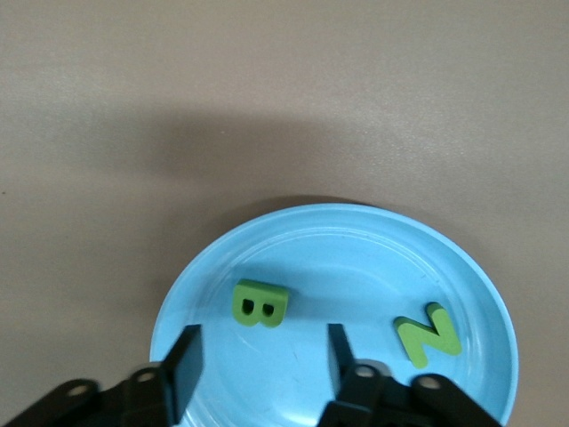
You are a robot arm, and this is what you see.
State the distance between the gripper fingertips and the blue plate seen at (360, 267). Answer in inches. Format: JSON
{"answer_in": 2.6}
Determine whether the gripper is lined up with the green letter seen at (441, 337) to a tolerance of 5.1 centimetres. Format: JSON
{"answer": false}
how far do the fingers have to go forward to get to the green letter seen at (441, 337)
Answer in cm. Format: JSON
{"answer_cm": 2.7}
